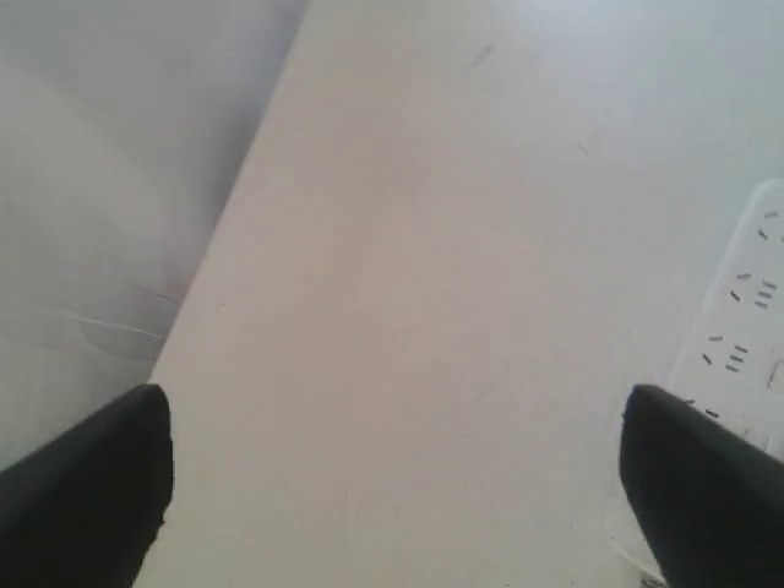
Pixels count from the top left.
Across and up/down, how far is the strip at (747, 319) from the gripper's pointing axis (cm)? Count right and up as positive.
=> 22.7, -9.6
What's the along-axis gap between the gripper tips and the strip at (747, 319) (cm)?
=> 25.2
